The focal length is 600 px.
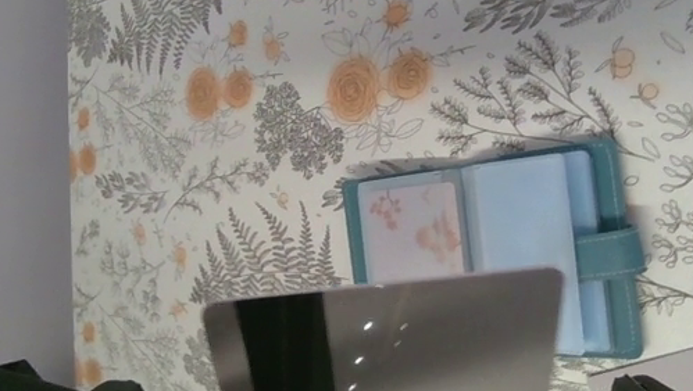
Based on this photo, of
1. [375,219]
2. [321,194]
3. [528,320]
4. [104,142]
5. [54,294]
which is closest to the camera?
[528,320]

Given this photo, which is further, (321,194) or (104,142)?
(104,142)

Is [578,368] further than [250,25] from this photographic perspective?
No

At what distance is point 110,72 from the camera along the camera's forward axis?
0.54 meters

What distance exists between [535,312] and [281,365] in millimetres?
40

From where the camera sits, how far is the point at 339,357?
0.303ft

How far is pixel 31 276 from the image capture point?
622 mm

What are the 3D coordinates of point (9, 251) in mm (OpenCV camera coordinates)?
(-336, 56, 605)

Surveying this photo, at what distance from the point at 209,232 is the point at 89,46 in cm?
23.6

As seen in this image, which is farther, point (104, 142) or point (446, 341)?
point (104, 142)

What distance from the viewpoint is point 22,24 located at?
0.60 m

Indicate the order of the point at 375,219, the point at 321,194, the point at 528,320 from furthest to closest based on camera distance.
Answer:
the point at 321,194, the point at 375,219, the point at 528,320

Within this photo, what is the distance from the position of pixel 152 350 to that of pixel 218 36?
0.27 metres

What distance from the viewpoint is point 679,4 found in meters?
0.26

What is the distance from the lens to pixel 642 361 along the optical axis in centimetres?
27.3

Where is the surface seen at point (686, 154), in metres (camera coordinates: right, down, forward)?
(0.152, -0.018, 0.259)

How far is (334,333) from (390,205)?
250mm

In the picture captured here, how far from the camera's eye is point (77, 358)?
595 mm

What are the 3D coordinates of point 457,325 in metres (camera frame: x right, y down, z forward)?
(0.017, 0.020, 0.091)

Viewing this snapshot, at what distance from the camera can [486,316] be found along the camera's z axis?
9.1 cm

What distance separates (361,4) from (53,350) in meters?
0.51

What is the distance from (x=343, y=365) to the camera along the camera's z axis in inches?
3.67

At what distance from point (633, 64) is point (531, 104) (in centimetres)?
5.2
